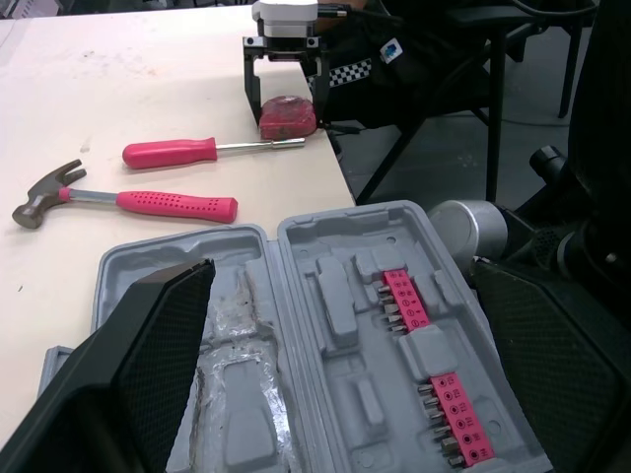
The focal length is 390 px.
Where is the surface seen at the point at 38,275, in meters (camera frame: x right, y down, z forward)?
(-0.211, 0.030, 0.296)

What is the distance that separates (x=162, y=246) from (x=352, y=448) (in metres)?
0.191

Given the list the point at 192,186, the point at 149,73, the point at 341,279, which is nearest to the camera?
the point at 341,279

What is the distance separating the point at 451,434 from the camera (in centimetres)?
21.6

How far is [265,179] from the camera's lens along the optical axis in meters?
0.364

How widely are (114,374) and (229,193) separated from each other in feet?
1.001

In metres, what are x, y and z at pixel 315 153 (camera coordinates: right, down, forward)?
(0.003, -0.084, 0.389)

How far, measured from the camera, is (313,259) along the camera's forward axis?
0.292 meters

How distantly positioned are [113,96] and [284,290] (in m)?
0.351

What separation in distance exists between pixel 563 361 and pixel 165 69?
0.545 m

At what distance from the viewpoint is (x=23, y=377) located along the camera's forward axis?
246mm

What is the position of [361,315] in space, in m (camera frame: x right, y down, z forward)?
(0.033, 0.053, 0.261)

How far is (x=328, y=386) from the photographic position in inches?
9.16

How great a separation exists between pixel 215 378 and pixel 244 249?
0.328 ft

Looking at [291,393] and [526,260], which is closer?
[291,393]

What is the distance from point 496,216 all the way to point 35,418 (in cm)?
40.7

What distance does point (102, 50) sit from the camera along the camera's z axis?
21.17 inches

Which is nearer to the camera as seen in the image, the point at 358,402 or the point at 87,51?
the point at 358,402

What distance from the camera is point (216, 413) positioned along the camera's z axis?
0.734ft

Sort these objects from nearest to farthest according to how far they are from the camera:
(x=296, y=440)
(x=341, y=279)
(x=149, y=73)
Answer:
(x=296, y=440)
(x=341, y=279)
(x=149, y=73)

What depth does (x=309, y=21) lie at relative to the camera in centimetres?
35.2

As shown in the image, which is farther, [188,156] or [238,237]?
[188,156]

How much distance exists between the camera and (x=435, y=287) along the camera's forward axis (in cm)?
27.5
